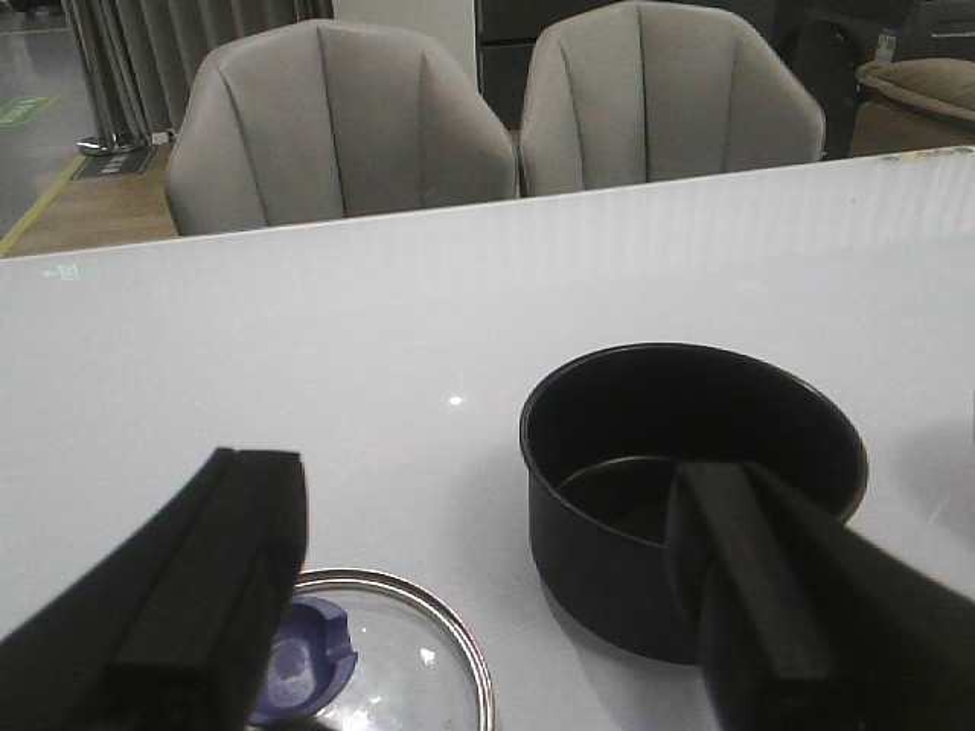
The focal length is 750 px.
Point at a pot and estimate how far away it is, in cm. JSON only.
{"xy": [610, 565], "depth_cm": 34.2}
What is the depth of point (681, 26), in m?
1.191
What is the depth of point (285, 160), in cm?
109.4
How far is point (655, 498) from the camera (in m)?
0.459
